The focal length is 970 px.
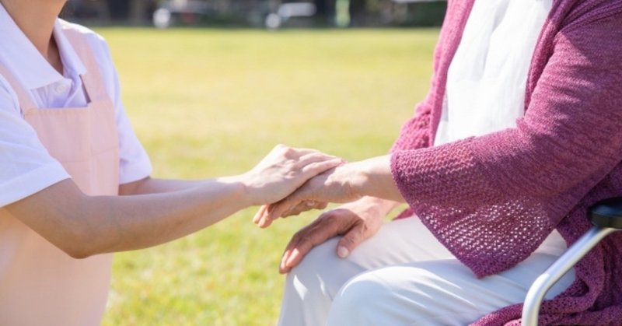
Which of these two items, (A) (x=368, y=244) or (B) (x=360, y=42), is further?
(B) (x=360, y=42)

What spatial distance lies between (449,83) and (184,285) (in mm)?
2614

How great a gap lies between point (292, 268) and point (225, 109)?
10864 millimetres

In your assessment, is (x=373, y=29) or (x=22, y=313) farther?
(x=373, y=29)

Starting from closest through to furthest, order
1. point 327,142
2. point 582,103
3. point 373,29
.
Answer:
1. point 582,103
2. point 327,142
3. point 373,29

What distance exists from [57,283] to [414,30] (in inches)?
1593

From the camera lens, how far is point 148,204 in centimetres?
252

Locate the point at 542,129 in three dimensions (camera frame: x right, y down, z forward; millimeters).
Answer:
(549, -79, 2301)

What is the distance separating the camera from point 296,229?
6246 mm

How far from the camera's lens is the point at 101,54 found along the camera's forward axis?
119 inches

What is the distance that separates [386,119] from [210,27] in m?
34.8

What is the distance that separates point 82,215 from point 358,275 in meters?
0.71

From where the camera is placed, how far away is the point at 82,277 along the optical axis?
283 cm

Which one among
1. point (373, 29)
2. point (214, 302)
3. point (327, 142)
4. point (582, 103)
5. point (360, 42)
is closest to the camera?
point (582, 103)

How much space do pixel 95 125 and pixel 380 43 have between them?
93.6 ft

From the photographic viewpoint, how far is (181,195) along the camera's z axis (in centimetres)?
257

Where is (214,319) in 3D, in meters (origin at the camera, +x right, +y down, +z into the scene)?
(-0.46, 0.74, 4.56)

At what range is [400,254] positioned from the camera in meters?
2.90

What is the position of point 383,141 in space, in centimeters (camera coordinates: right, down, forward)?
(75, -22, 995)

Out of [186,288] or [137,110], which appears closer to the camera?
[186,288]

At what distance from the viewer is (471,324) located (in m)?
2.32

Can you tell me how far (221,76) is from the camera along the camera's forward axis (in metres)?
19.2

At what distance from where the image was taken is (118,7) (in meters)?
53.9
